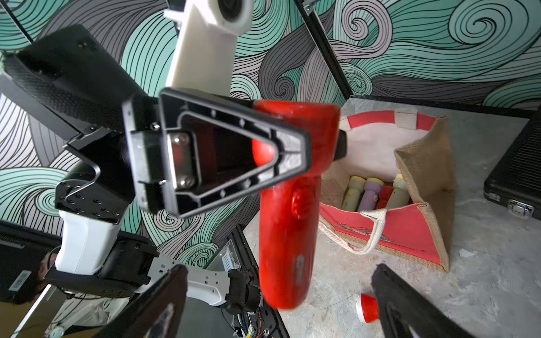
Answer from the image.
- Estimate the distance between the camera and the bag at (421, 227). In centimetres, please. Roughly is fine. Don't use digits.
- Twenty-eight centimetres
- Which way must you shift to be aligned with the bag at (421, 227): left or right?
- Right
